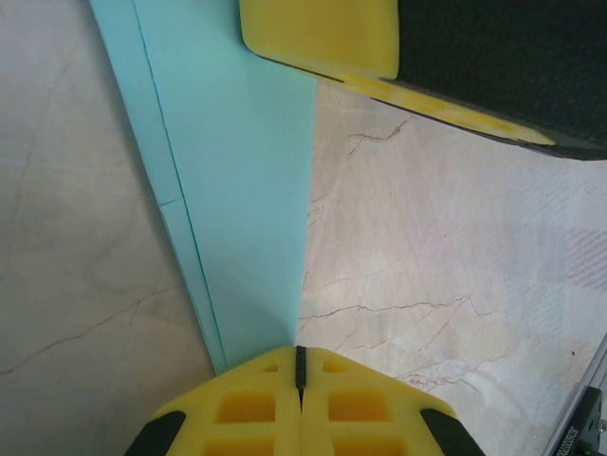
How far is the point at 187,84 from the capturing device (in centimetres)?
7.0

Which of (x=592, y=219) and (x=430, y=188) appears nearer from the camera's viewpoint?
(x=430, y=188)

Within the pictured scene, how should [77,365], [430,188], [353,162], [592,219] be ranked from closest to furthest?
[77,365] < [353,162] < [430,188] < [592,219]

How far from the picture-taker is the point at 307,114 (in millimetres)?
91

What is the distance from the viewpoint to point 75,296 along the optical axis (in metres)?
0.06

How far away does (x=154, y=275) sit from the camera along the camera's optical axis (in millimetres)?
71

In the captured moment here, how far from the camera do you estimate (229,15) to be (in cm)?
7.4

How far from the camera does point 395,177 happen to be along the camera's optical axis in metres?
0.12

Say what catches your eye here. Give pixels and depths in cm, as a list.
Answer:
- marbled desk (86, 286): 6.3 cm

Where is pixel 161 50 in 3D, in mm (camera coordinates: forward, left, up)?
(67, 25, 32)

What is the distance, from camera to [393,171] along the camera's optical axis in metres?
0.12

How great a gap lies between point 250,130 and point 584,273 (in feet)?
1.14

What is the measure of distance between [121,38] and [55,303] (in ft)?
0.15

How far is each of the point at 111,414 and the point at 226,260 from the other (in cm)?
3.5

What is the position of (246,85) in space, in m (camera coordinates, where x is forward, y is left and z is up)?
(0.079, 0.011, 0.030)

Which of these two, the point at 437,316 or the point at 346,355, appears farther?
the point at 437,316

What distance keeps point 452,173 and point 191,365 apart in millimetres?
119

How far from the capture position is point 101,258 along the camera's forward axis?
65mm
